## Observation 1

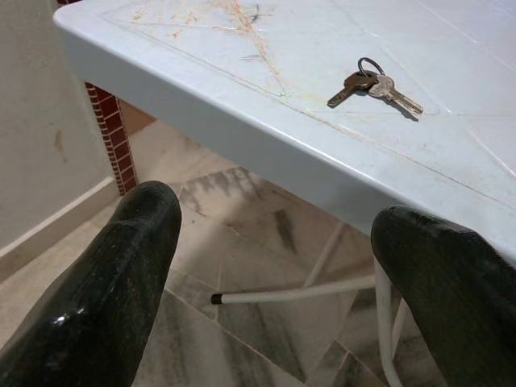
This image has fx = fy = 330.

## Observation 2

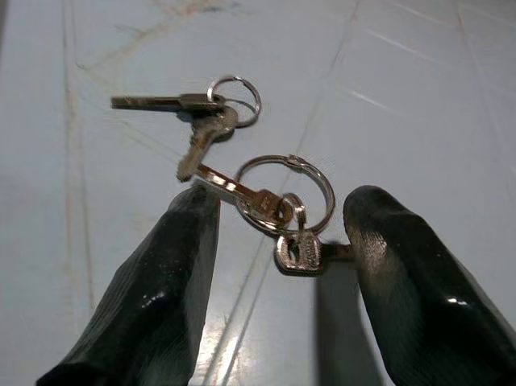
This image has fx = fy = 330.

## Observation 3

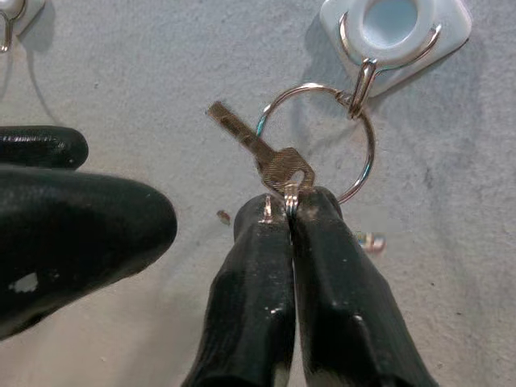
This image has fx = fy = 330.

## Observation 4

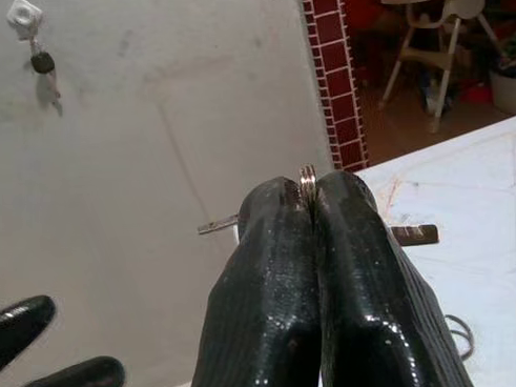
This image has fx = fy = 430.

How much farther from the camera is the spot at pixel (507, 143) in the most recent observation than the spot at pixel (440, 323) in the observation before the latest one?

28 cm

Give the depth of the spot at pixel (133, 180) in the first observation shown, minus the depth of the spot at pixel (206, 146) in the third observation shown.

83 cm

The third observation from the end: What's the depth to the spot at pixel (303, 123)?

16 cm

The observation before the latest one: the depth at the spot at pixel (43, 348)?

29 cm

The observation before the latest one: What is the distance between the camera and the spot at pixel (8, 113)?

23 cm

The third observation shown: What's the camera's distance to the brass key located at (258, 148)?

11 cm

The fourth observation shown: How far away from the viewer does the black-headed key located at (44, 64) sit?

71 cm

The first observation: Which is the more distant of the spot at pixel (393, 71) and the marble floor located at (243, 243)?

The marble floor located at (243, 243)

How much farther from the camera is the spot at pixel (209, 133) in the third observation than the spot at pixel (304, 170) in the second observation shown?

3 cm

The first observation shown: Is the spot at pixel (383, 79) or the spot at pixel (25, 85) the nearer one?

The spot at pixel (383, 79)

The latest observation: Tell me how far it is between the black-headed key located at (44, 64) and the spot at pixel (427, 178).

63 cm

